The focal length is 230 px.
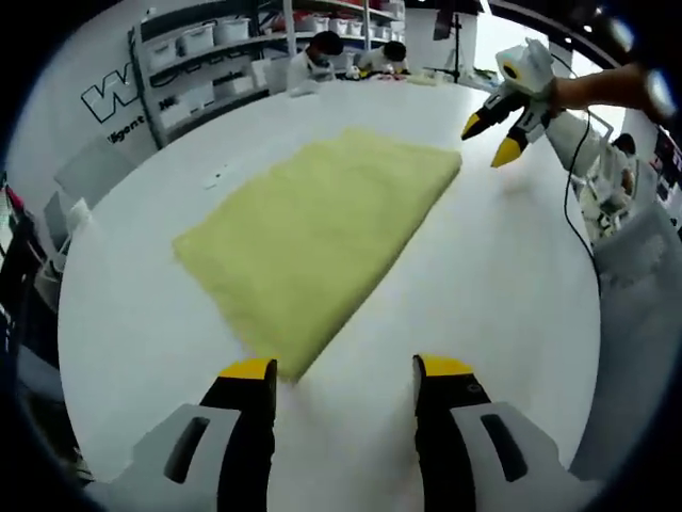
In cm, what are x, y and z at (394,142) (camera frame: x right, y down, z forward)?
(8.6, -19.5, 35.2)

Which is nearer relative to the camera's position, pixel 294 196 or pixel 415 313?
pixel 415 313

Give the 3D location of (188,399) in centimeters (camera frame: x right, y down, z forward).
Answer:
(-12.5, 11.4, 11.9)

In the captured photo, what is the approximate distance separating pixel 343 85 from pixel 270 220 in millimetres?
998

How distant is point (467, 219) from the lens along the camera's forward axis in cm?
22.7

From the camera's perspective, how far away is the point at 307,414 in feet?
0.396

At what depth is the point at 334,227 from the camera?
217 mm

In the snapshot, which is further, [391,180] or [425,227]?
[391,180]

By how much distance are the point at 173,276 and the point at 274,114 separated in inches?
22.53

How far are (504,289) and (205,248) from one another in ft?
0.999

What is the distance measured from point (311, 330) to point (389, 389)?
6.8cm

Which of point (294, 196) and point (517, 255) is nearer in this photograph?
point (517, 255)

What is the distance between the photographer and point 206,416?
0.051m

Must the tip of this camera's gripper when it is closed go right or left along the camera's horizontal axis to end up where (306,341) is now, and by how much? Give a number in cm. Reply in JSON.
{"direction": "left", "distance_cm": 2.4}

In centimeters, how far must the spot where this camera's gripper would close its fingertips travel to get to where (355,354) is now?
3.1

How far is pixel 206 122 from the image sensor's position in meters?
1.729

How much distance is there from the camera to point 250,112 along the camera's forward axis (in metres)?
0.635

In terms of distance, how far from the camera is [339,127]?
1.388 feet

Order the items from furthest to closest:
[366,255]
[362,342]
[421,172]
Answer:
[421,172] > [366,255] > [362,342]

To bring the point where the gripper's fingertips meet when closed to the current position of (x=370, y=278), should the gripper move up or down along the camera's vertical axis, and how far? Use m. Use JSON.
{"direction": "up", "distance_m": 0.032}

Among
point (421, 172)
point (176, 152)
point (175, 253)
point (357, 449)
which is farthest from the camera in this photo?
point (176, 152)

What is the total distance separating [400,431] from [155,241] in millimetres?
355

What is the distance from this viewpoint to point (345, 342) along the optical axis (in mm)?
153

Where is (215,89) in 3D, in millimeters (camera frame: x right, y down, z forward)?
(-1323, -1693, 1553)

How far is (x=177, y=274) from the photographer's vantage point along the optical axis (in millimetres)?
197

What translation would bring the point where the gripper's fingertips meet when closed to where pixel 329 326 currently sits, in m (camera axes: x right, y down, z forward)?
(-0.008, 0.000, 0.030)

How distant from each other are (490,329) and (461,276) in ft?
0.178
